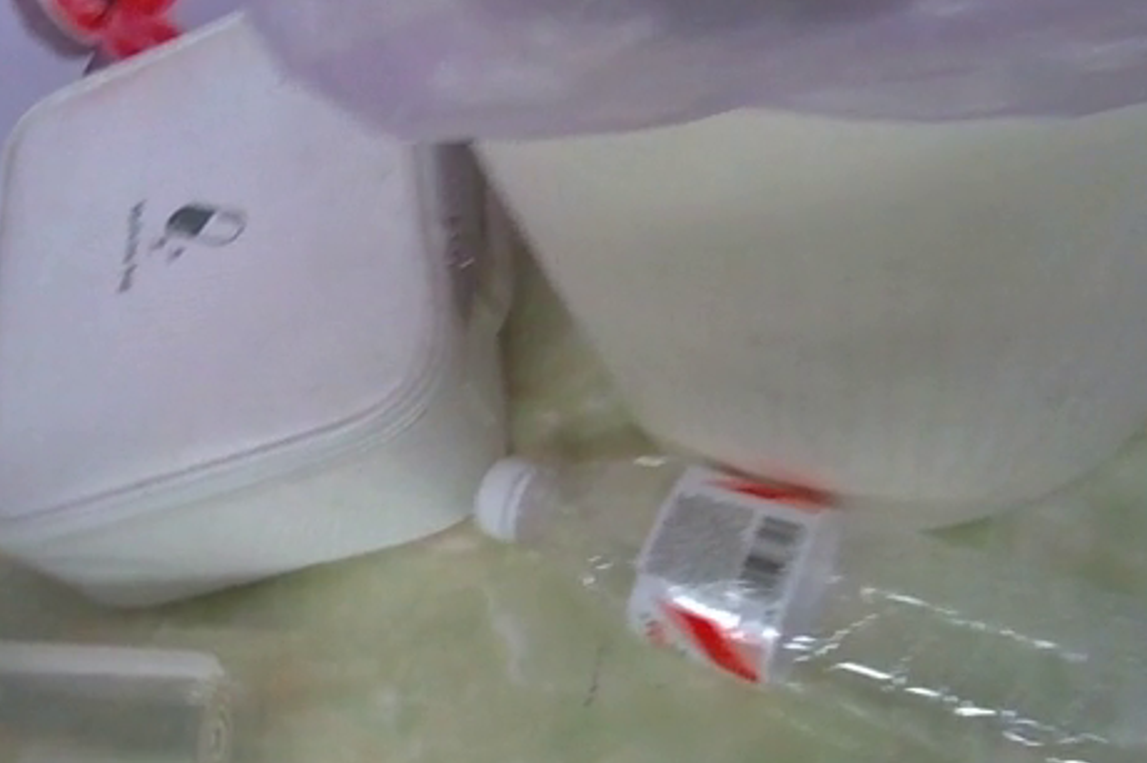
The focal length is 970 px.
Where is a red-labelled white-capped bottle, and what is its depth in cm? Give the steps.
Position in the image: (736, 572)
Edges: (813, 695), (869, 527)
Span in pixels = √((869 − 813)² + (695 − 527)²) = 177 px
Actual span ≈ 5.4 cm
Distance from the camera = focal length × actual span ÷ span in pixels = 970 × 5.4 ÷ 177 = 29.6 cm
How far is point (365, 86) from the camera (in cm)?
16.1
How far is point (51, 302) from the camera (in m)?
0.425
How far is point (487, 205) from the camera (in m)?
0.401
